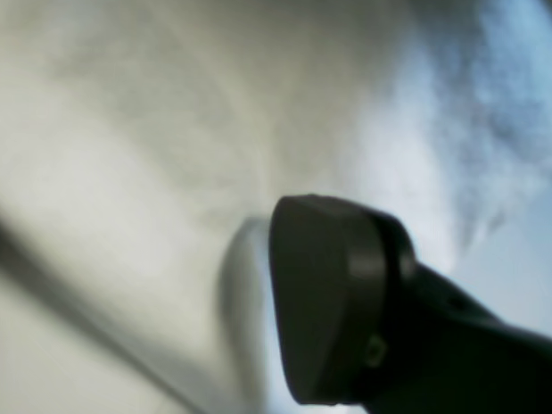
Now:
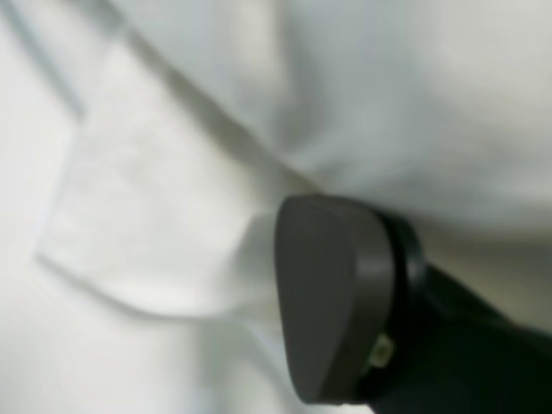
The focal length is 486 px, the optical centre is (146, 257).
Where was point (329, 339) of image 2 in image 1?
on the gripper
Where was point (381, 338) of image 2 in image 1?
on the gripper
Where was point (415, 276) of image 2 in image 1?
on the gripper
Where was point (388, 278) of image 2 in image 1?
on the gripper
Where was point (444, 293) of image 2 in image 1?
on the gripper
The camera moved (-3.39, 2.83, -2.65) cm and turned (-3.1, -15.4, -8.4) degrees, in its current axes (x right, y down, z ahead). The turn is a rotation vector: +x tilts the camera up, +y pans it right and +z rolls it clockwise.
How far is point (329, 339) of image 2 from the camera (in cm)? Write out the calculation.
Same point in image 1: it moves with the camera, so can't triangulate
Depth by eye: about 7.8 cm
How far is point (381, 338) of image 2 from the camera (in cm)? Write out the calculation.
Same point in image 1: it moves with the camera, so can't triangulate
Depth by eye: about 7.6 cm
